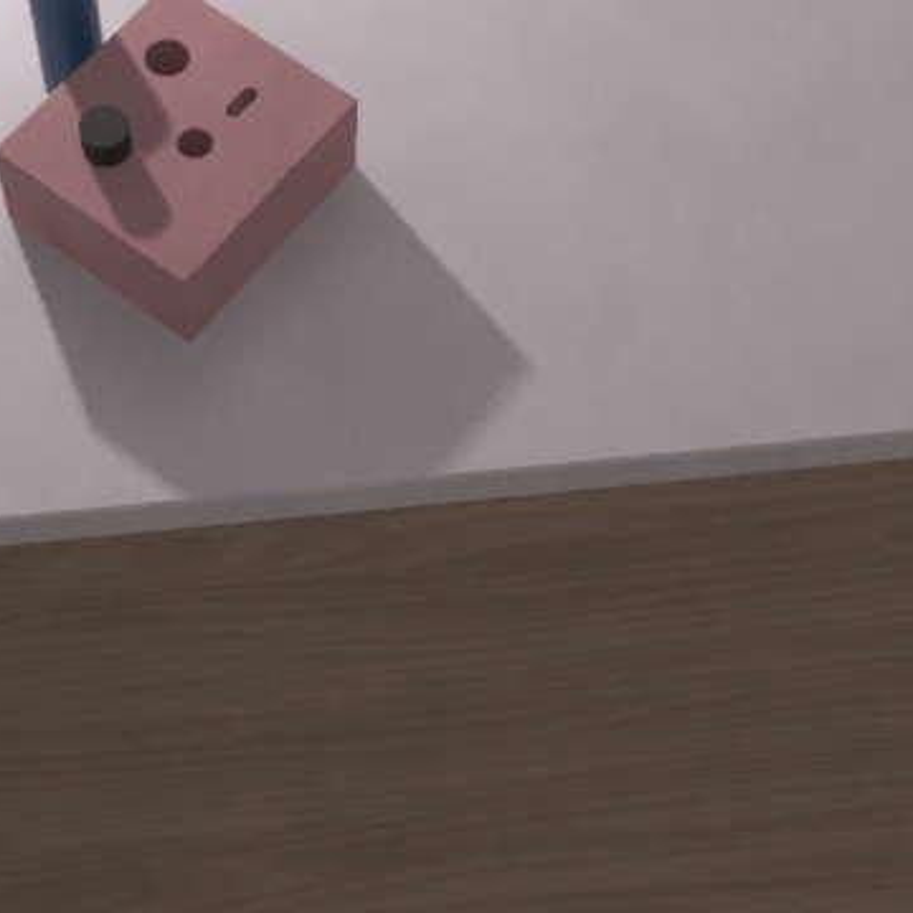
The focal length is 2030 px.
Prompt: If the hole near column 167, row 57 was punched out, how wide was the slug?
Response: ~1 inch

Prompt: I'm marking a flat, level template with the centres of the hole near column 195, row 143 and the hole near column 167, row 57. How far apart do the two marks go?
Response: ~2 inches

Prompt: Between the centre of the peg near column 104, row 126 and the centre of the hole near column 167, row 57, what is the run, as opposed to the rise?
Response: ~2 inches

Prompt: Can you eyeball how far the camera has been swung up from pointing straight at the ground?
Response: ~26 deg

